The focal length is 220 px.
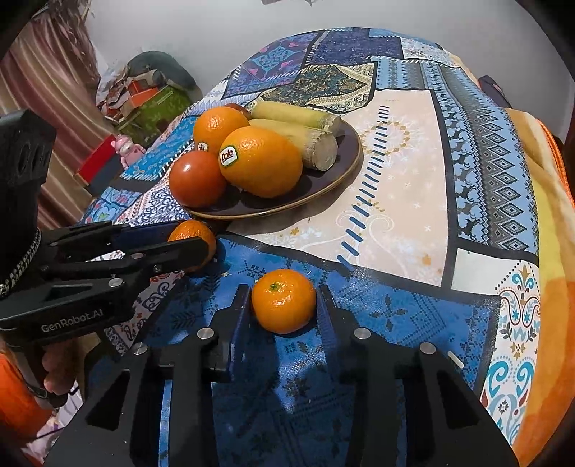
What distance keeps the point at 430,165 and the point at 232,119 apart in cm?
17.1

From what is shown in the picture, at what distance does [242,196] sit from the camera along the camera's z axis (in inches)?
7.33

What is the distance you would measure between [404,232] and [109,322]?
163mm

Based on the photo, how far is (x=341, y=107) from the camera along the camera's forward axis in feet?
0.858

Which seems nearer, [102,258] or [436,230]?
[436,230]

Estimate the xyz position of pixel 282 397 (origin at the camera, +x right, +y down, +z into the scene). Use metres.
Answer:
(0.001, 0.083, 0.095)

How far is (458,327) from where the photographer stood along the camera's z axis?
0.282ft

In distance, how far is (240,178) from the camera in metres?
0.143

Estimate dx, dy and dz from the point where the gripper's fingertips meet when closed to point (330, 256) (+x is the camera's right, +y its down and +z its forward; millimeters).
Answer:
(30, -25, 8)

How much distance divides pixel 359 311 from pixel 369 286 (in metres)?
0.016

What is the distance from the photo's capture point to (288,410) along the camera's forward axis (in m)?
0.090

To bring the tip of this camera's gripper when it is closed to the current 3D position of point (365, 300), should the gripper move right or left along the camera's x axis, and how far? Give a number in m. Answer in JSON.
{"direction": "right", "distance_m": 0.046}

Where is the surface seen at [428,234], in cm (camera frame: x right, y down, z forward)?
(9.3, -0.3, 11.8)

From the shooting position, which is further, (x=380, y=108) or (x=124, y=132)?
(x=124, y=132)

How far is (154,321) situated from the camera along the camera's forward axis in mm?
130

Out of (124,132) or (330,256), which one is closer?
(330,256)

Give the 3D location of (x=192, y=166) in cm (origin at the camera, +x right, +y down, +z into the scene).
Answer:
(-6.6, -5.4, 15.1)

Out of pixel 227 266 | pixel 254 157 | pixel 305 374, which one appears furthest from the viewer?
pixel 227 266

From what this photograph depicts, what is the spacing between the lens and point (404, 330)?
9.8 cm

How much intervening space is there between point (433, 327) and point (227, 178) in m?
0.162

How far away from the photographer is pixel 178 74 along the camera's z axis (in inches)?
44.25

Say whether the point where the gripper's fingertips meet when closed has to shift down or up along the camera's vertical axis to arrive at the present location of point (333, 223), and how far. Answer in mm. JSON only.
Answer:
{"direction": "up", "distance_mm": 47}

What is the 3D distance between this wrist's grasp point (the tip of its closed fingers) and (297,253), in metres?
0.033

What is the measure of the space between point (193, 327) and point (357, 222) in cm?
12.9

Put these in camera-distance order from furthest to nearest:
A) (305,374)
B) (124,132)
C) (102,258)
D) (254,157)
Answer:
(124,132) > (102,258) > (254,157) > (305,374)

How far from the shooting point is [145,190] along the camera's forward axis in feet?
0.871

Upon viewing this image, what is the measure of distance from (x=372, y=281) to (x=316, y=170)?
103 millimetres
